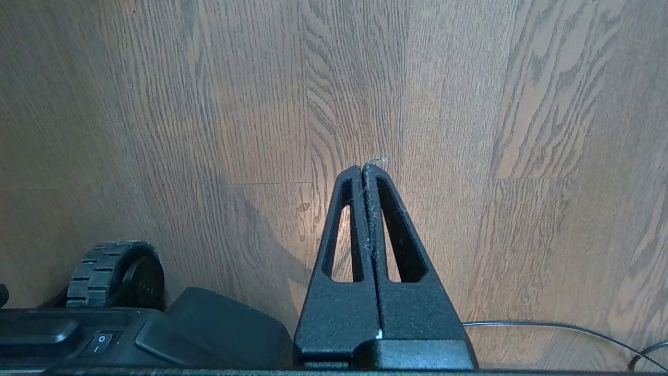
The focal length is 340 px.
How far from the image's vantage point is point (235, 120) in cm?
44.9

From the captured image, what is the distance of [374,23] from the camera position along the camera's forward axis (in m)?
0.394

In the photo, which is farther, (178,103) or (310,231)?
(310,231)

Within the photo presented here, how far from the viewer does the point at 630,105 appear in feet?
1.399

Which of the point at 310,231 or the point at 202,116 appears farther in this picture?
the point at 310,231

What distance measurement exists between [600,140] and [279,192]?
44.2cm

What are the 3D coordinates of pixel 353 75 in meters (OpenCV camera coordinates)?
(0.024, -0.144, 0.419)

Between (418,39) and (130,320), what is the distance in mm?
450

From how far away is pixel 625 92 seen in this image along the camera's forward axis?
0.419 meters

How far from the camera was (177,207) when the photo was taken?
506mm

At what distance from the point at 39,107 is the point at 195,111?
8.23 inches

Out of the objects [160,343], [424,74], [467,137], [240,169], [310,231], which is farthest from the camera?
[310,231]

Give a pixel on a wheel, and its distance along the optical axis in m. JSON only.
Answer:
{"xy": [112, 271], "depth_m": 0.432}

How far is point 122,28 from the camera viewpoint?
0.405 metres

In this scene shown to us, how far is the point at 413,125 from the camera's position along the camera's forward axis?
0.441 metres

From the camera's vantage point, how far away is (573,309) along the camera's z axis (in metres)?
0.558

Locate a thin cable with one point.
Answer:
[548,325]

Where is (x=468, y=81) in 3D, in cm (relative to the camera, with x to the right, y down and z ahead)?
(16.7, -13.5, 41.6)

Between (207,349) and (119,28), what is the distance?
0.393 meters
